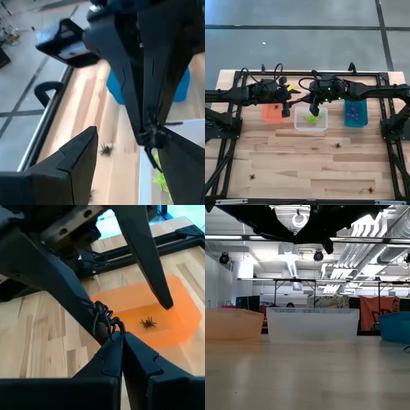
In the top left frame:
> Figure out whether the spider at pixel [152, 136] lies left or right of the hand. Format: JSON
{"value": "right"}
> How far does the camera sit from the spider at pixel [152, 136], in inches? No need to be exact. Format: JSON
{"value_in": 4}
